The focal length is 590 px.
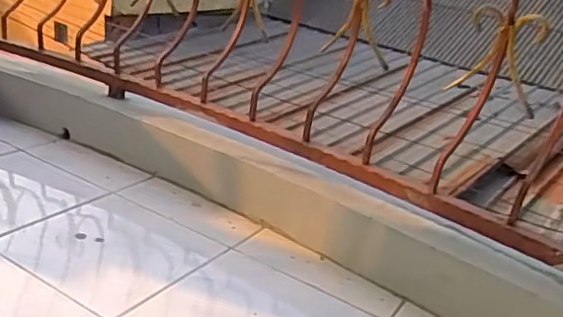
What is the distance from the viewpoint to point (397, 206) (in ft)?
3.406

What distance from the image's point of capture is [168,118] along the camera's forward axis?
4.296 feet

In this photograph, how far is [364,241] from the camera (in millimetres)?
1022

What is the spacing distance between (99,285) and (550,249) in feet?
2.194

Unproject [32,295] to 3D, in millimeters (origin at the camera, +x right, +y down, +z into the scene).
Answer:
(-367, 202, 830)

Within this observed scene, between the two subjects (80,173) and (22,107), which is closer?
(80,173)

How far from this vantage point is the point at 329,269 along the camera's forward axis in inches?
41.58

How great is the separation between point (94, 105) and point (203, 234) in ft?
1.536

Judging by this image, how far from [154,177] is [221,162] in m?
0.183

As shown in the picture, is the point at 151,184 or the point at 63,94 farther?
the point at 63,94

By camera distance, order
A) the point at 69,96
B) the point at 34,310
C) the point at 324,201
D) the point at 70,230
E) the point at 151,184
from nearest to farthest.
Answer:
the point at 34,310
the point at 324,201
the point at 151,184
the point at 69,96
the point at 70,230

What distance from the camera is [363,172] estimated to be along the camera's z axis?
105.1cm

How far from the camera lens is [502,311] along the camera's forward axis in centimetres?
90.0

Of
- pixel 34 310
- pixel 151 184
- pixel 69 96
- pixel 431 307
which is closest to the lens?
pixel 34 310

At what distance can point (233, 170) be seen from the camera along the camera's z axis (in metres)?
1.173

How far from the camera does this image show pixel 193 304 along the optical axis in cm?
88.6

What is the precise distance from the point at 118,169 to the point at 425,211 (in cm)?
66.3

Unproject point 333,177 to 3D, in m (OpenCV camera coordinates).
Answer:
(0.093, 0.035, 1.093)

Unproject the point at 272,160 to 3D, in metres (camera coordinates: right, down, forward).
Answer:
(-0.020, 0.005, 1.153)

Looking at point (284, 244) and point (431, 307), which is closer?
point (431, 307)

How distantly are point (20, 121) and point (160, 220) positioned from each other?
0.554 meters

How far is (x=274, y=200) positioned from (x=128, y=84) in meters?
0.487

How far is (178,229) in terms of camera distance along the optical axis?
1128 millimetres
